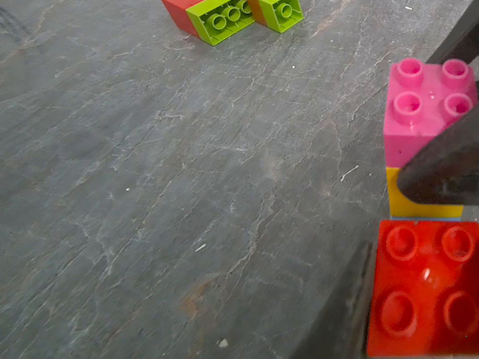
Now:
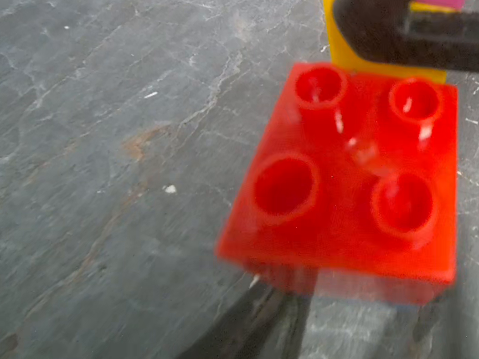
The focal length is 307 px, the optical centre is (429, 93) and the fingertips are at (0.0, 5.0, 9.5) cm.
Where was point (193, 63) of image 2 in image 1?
[234, 209]
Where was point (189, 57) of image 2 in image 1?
[230, 204]
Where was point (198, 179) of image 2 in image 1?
[246, 329]
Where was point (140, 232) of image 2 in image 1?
out of view
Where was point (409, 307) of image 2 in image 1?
out of view
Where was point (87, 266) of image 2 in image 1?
out of view
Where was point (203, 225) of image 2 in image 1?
out of view
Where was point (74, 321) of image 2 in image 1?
out of view
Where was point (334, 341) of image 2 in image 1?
out of view
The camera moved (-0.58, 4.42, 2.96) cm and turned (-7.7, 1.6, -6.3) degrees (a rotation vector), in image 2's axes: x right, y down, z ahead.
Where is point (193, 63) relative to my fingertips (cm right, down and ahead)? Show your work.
In image 1: (234, 209)
Lens distortion: small, but non-square pixels can throw off triangulation
Estimated depth ≈ 16.8 cm
Right of the camera = (x − centre x) × depth / focal length = (193 − 429) × 16.8 / 307 = -12.9 cm
Down from the camera = (y − centre y) × depth / focal length = (63 − 93) × 16.8 / 307 = -1.6 cm
Offset = (right, down, depth) − fingertips = (-12.9, -1.6, 16.8) − (0.0, 5.0, 9.5) = (-12.9, -6.6, 7.3) cm
Between the fingers? no
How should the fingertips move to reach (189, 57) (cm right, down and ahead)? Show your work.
In image 1: (230, 204)
Lens distortion: small, but non-square pixels can throw off triangulation
Estimated depth ≈ 17.0 cm
Right of the camera = (x − centre x) × depth / focal length = (189 − 429) × 17.0 / 307 = -13.3 cm
Down from the camera = (y − centre y) × depth / focal length = (57 − 93) × 17.0 / 307 = -2.0 cm
Offset = (right, down, depth) − fingertips = (-13.3, -2.0, 17.0) − (0.0, 5.0, 9.5) = (-13.3, -7.0, 7.5) cm
Between the fingers? no
